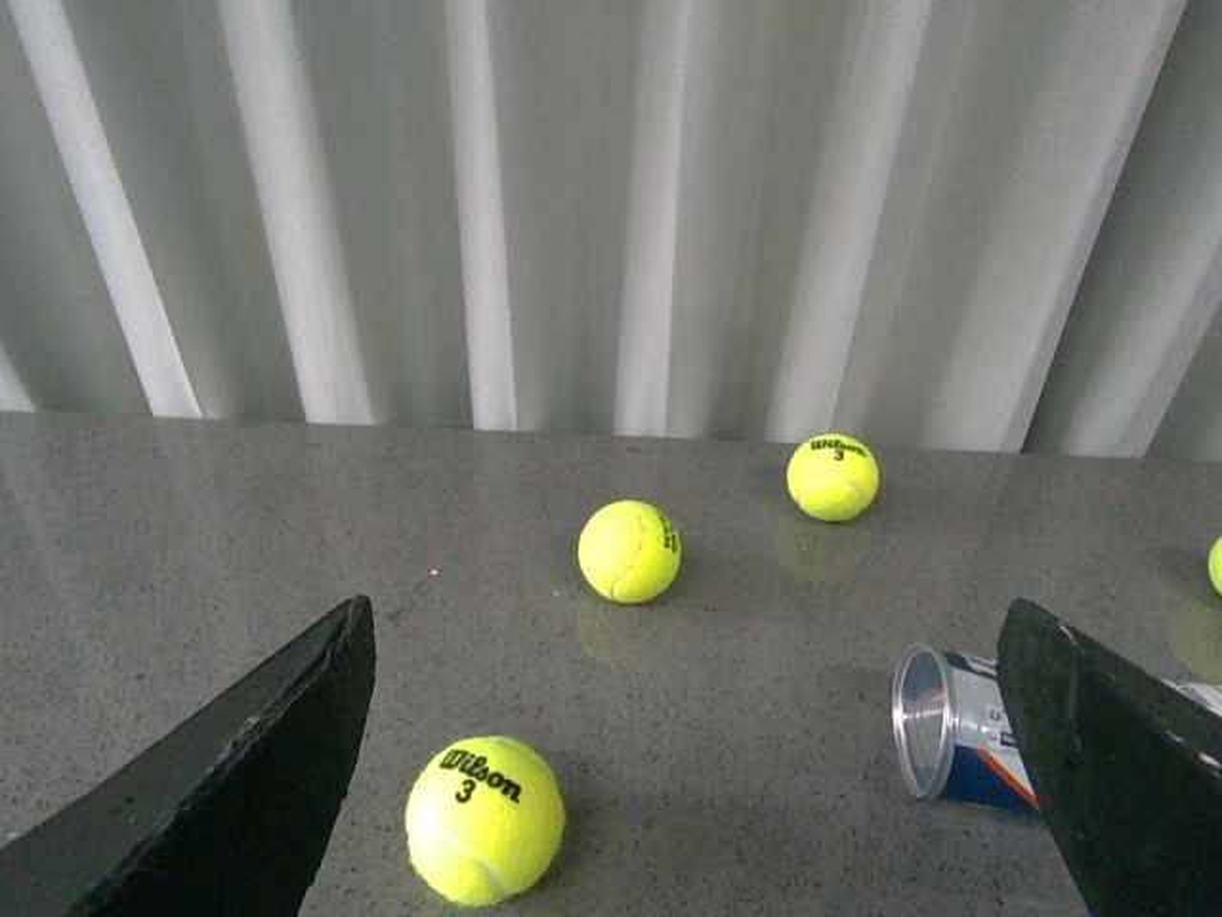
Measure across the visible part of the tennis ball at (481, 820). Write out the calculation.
Physical size ≈ 6.5 cm
Edge pixels: (408, 830), (563, 810)
Size in pixels = √((563 − 408)² + (830 − 810)²) = 156 px
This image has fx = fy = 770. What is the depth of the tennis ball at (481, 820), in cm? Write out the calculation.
Depth = focal length × physical size ÷ size in pixels = 770 × 6.5 ÷ 156 = 32.1 cm
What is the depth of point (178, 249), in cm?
62.8
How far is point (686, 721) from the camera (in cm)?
42.8
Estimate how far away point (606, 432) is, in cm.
73.0
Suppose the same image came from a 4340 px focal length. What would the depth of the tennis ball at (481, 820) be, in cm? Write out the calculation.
Depth = focal length × physical size ÷ size in pixels = 4340 × 6.5 ÷ 156 = 180.8 cm
